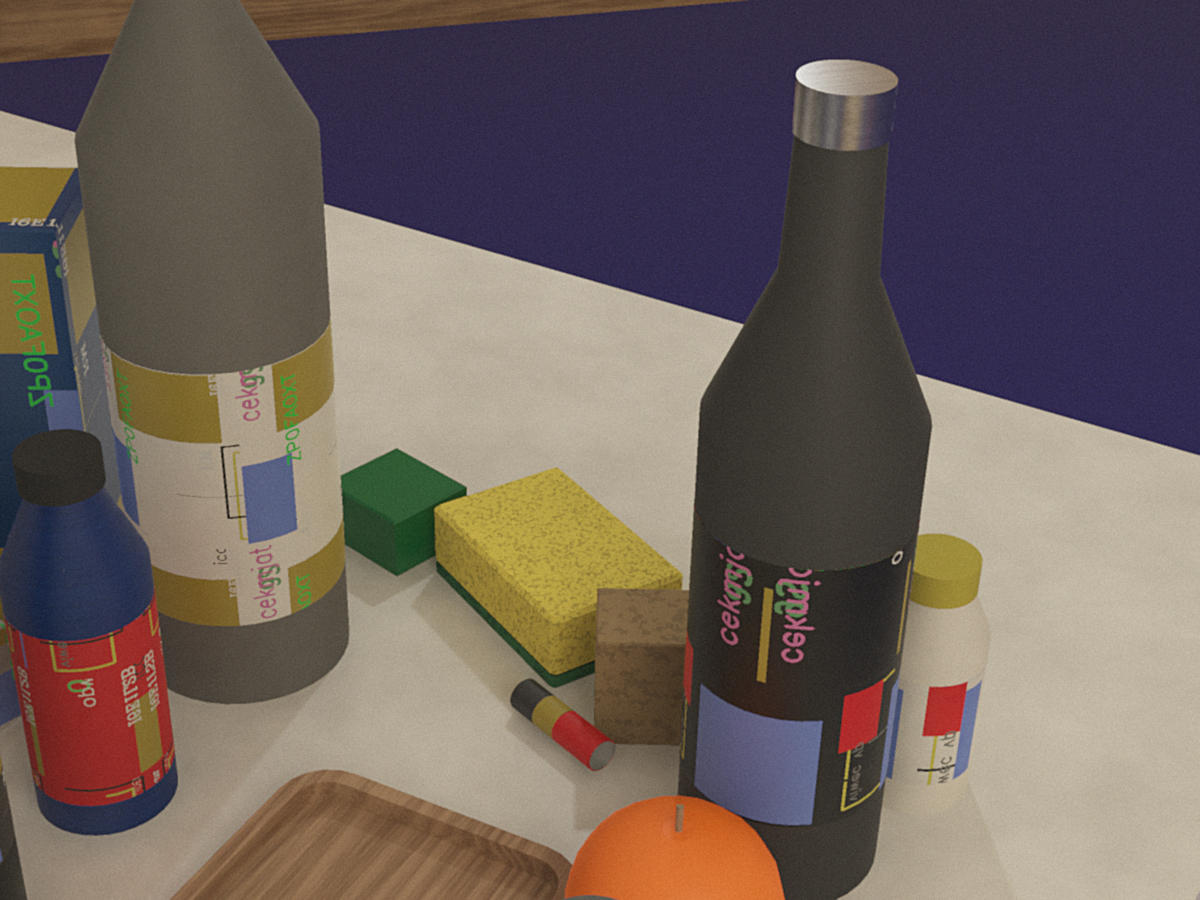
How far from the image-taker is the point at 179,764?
0.74 m

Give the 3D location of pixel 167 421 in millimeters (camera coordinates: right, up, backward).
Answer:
(-162, 11, -704)

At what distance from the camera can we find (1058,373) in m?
2.38

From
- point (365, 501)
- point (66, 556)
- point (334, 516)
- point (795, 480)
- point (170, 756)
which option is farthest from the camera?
point (365, 501)

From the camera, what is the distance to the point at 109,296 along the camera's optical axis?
27.14 inches

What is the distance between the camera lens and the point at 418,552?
0.85 meters

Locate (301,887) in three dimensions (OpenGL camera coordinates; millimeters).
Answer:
(-108, -158, -680)

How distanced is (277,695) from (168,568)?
2.91 inches

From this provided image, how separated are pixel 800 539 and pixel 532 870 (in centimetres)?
17.8

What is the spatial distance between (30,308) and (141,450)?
73 mm

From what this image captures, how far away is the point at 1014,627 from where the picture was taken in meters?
0.83

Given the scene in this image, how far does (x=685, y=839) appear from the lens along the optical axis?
61.2 centimetres

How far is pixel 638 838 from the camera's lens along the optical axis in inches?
24.19

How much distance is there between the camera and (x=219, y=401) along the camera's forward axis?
698mm

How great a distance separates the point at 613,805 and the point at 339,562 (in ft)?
0.51

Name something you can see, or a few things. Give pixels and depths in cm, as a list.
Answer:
- battery [562, 724]: 74.6 cm
- block [394, 509]: 84.3 cm

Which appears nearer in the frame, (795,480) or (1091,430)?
(795,480)

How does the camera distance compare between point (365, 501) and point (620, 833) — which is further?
point (365, 501)
